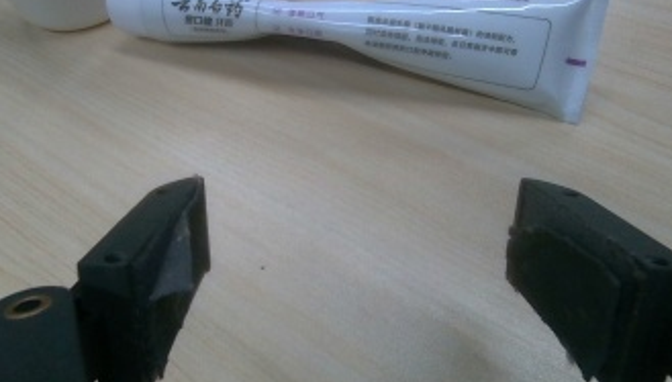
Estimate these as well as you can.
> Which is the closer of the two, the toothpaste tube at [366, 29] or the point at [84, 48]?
The toothpaste tube at [366, 29].
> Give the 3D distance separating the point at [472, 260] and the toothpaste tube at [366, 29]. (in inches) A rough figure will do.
3 in.
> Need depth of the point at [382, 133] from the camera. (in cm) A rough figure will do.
17 cm.
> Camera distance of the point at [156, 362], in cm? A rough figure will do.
7 cm.
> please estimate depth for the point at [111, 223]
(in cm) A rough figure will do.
16 cm.
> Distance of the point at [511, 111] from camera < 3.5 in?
No.
